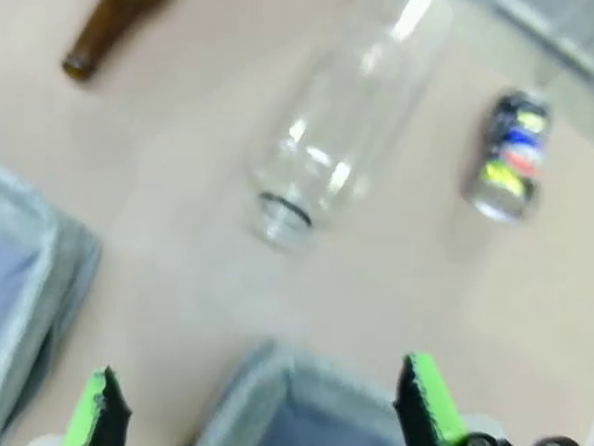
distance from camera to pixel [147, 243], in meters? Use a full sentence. Seen from the camera, pixel [147, 243] lies at a depth of 0.291 meters.
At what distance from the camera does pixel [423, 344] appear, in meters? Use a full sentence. The camera sees pixel [423, 344] at a depth of 0.293 meters.
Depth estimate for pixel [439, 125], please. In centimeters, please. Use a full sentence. Pixel [439, 125] lies at roughly 32.3 centimeters from the camera.
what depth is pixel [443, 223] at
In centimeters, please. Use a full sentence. From the lens, pixel [443, 223] is about 30.6 centimeters away.
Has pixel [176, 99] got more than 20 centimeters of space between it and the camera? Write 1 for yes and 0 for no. 1
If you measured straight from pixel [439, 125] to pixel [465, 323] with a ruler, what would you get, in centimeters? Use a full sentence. The real-world distance between pixel [439, 125] and pixel [465, 323] is approximately 12.8 centimeters.
